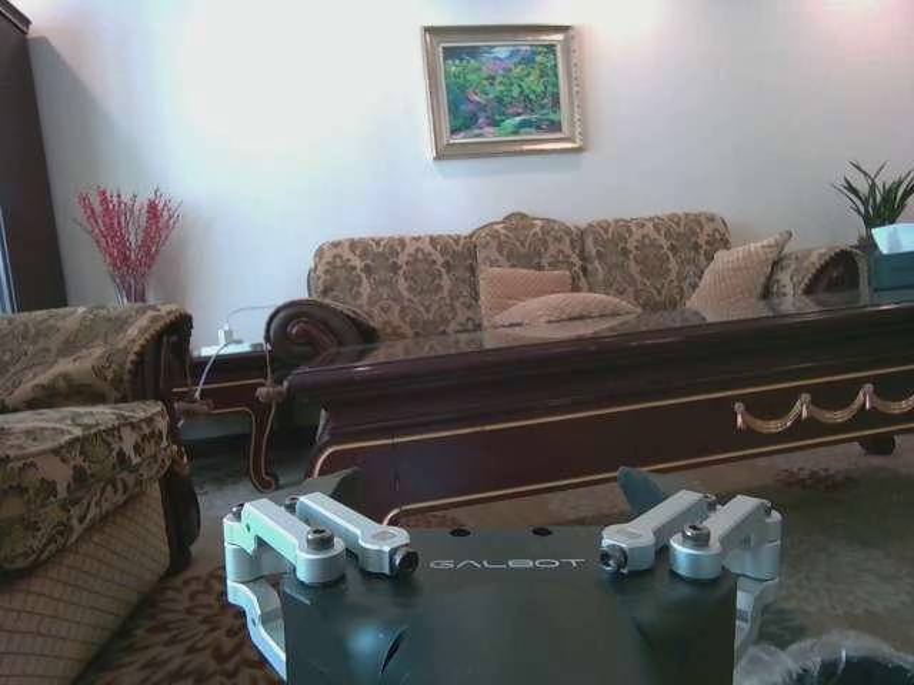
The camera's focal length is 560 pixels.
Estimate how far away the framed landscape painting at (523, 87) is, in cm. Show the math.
Real size: about 80.2 cm
Endpoints: (427, 93), (578, 84)
Apparent size = sqrt((578 - 427)^2 + (93 - 84)^2) = 151 px
Depth = focal length * real size / apparent size = 560 * 80.2 / 151 = 297.4 cm
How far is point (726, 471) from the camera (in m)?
1.68
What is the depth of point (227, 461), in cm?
253.6
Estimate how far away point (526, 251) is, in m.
2.66
